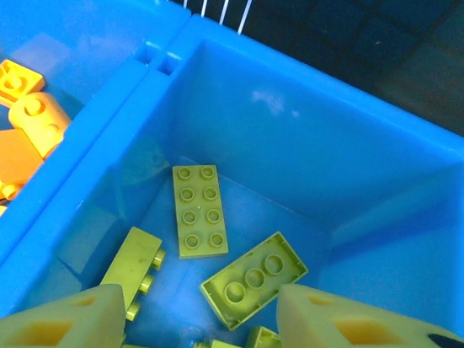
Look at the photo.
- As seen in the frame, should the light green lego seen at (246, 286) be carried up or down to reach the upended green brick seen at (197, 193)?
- Up
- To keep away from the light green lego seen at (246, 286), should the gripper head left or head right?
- Left
